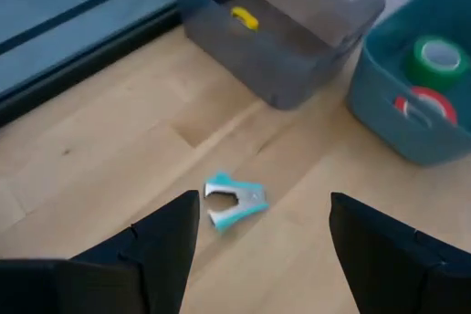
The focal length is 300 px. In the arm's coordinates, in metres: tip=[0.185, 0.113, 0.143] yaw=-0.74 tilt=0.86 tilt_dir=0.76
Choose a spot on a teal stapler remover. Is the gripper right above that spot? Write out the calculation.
Teal stapler remover: pixel (250, 199)
Where the gripper would land: (232, 266)
Offset right in the picture: about 0.014 m
Offset up in the picture: about 0.054 m
Picture right, in the arm's axes = (cos(yaw), sin(yaw)) = (cos(-0.74), sin(-0.74)) = (0.738, -0.674)
Picture up, in the arm's axes = (-sin(yaw), cos(yaw)) = (0.674, 0.738)
Move = offset right * picture right + offset up * picture up = 0.014 * (0.738, -0.674) + 0.054 * (0.674, 0.738) = (0.047, 0.030) m
New position = tip + move = (0.185, 0.113) + (0.047, 0.030) = (0.232, 0.143) m
Distance to move = sqrt(0.047^2 + 0.030^2) = 0.056 m
Lined up (within 0.02 m)? 0.056 >= 0.02, so no
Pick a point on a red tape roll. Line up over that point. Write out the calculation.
Red tape roll: pixel (424, 105)
Where the gripper would land: (232, 266)
Offset right in the picture: about 0.147 m
Offset up in the picture: about 0.111 m
Picture right, in the arm's axes = (cos(yaw), sin(yaw)) = (cos(-0.74), sin(-0.74)) = (0.738, -0.674)
Picture up, in the arm's axes = (-sin(yaw), cos(yaw)) = (0.674, 0.738)
Move = offset right * picture right + offset up * picture up = 0.147 * (0.738, -0.674) + 0.111 * (0.674, 0.738) = (0.183, -0.017) m
New position = tip + move = (0.185, 0.113) + (0.183, -0.017) = (0.368, 0.096) m
Distance to move = sqrt(0.183^2 + (-0.017)^2) = 0.184 m
Already lined up (within 0.02 m)? 0.184 >= 0.02, so no
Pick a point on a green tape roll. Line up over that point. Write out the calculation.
Green tape roll: pixel (438, 58)
Where the gripper would land: (232, 266)
Offset right in the picture: about 0.233 m
Offset up in the picture: about 0.222 m
Picture right, in the arm's axes = (cos(yaw), sin(yaw)) = (cos(-0.74), sin(-0.74)) = (0.738, -0.674)
Picture up, in the arm's axes = (-sin(yaw), cos(yaw)) = (0.674, 0.738)
Move = offset right * picture right + offset up * picture up = 0.233 * (0.738, -0.674) + 0.222 * (0.674, 0.738) = (0.322, 0.007) m
New position = tip + move = (0.185, 0.113) + (0.322, 0.007) = (0.507, 0.120) m
Distance to move = sqrt(0.322^2 + 0.007^2) = 0.322 m
Already lined up (within 0.02 m)? 0.322 >= 0.02, so no
